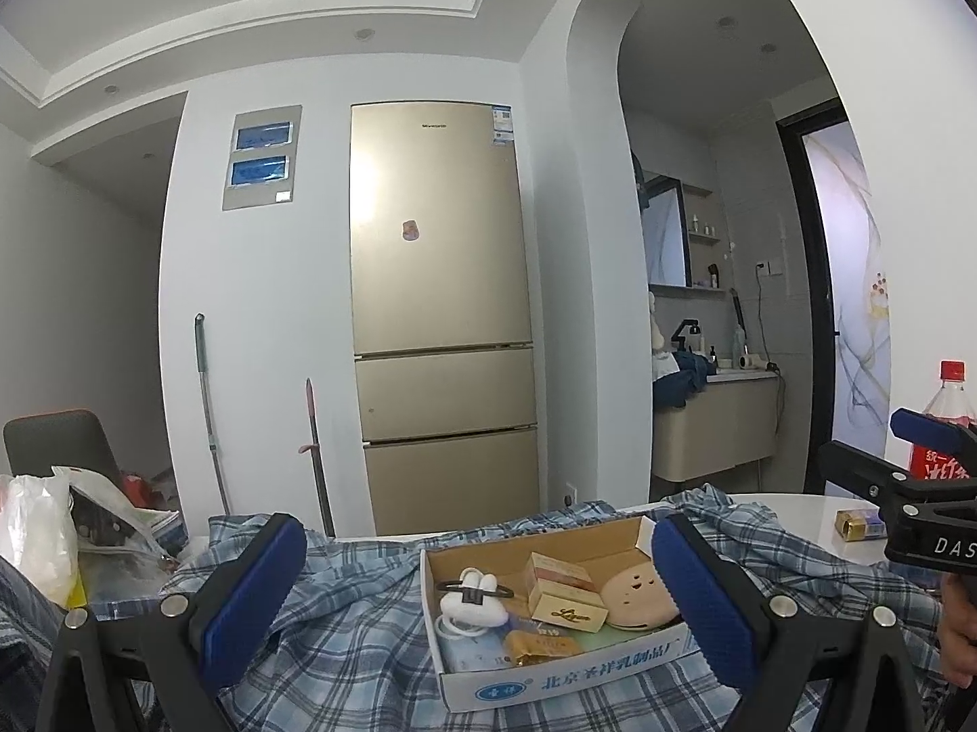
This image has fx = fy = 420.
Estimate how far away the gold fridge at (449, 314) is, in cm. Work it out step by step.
Real size ≈ 51.1 cm
Endpoints: (353, 321), (529, 309)
Size in the image = sqrt((529 - 353)^2 + (321 - 309)^2) = 176 px
Distance = focal length * real size / size in the image = 420 * 51.1 / 176 = 121.9 cm
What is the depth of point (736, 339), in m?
1.91
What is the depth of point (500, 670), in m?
0.21
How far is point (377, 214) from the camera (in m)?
1.09
